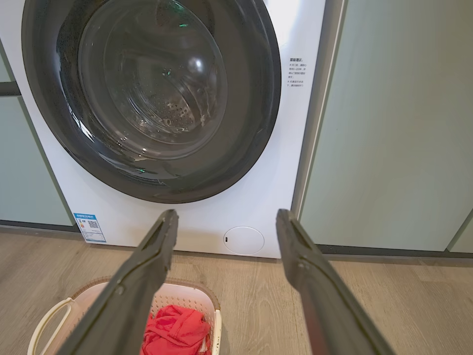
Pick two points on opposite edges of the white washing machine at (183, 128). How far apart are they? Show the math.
Real size ≈ 60.3 cm
Opposite edges: (35, 128), (304, 128)
Apparent size = 304 - 35 = 269 px
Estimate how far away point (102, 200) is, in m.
0.650
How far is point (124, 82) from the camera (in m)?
0.492
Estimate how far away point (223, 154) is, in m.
0.501
